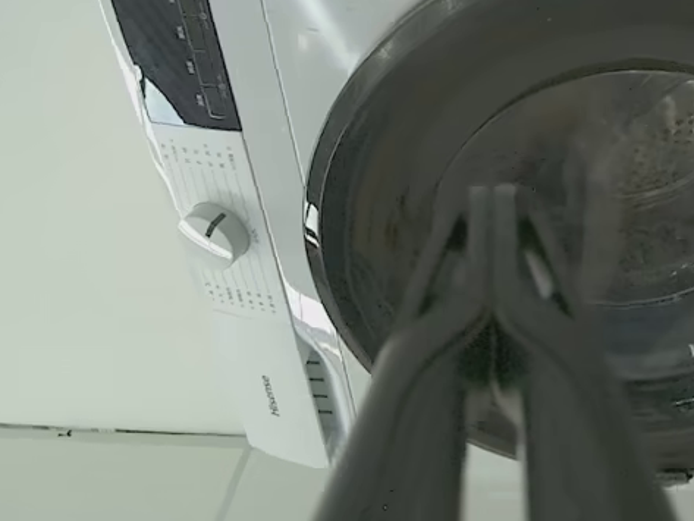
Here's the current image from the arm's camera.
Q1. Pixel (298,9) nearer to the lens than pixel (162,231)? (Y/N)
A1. Y

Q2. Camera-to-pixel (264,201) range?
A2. 58.8 centimetres

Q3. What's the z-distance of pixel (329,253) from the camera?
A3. 54.3 centimetres

